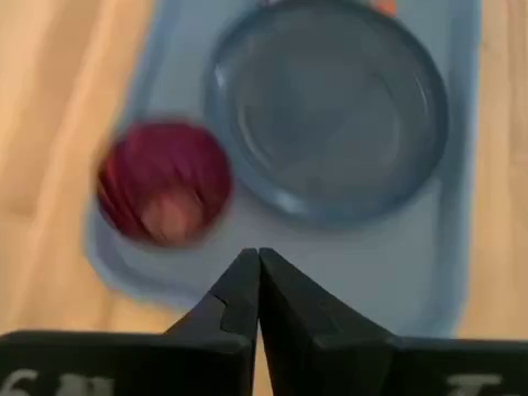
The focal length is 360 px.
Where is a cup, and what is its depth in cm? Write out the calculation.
Location: (166, 197)
Edge pixels: (135, 240), (193, 123)
Size in the image = √((193 - 135)² + (240 - 123)²) = 131 px
True size ≈ 9.0 cm
Distance from the camera = focal length × true size / size in the image = 360 × 9.0 / 131 = 24.7 cm
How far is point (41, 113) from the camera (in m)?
0.365
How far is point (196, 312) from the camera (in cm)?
6.6
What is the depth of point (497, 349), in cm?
3.5
